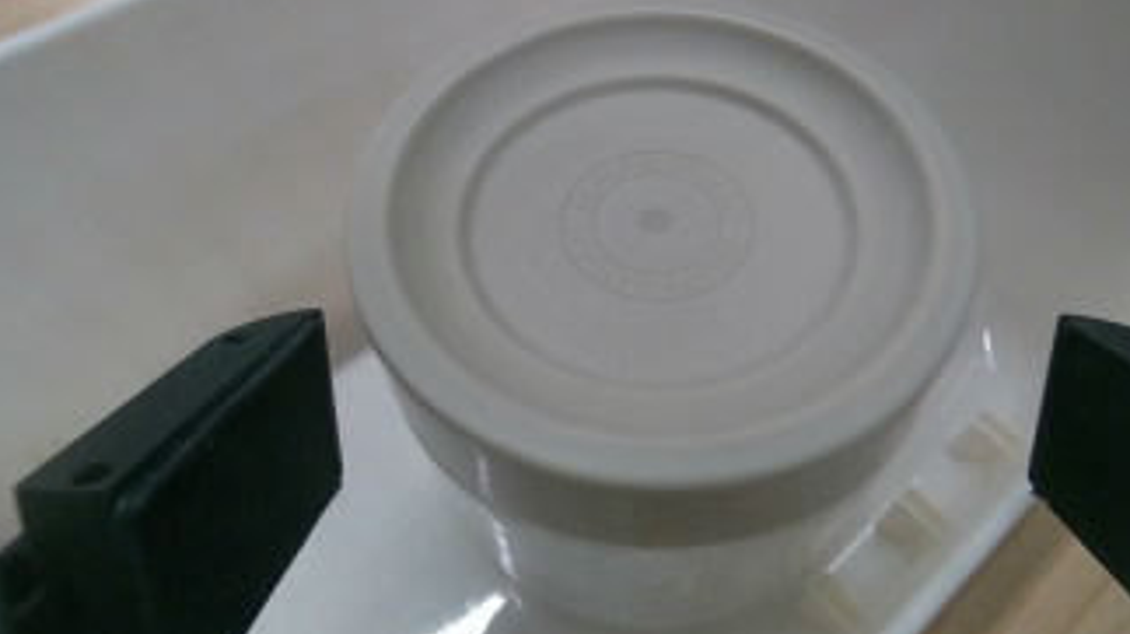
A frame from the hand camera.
**Question:** Across, is the lid near x=662, y=218 bigger than 2 inches? (yes/no)
**Answer:** Yes

**Question:** Now determine: the lid near x=662, y=218 or the white tray, which is farther from the camera? Reply in plain English.
**Answer:** The white tray lies farther out.

